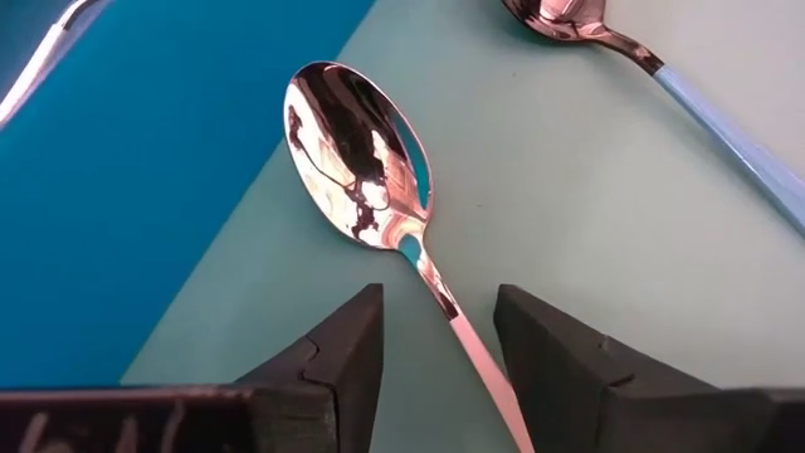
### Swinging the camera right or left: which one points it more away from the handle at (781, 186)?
left

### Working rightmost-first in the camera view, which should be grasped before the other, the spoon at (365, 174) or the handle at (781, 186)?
the handle

